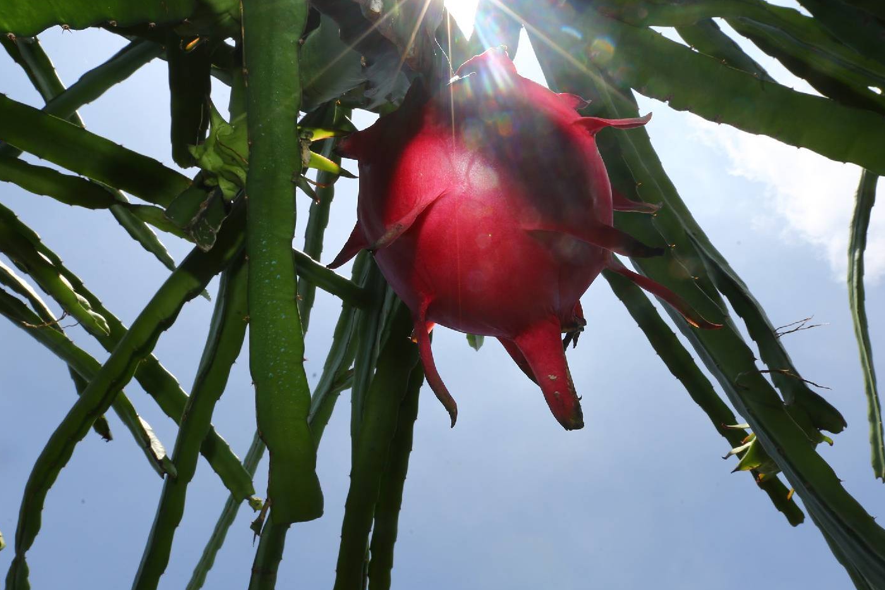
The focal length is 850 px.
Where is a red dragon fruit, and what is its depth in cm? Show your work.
Position in the image: (494, 217)
Edges: (436, 97), (579, 425)
Size in the image = sqrt((579 - 436)^2 + (425 - 97)^2) = 358 px
Actual size: about 14.0 cm
Depth = focal length * actual size / size in the image = 850 * 14.0 / 358 = 33.2 cm
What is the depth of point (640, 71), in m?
0.41
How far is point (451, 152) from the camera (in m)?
0.34
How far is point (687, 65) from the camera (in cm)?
40.6
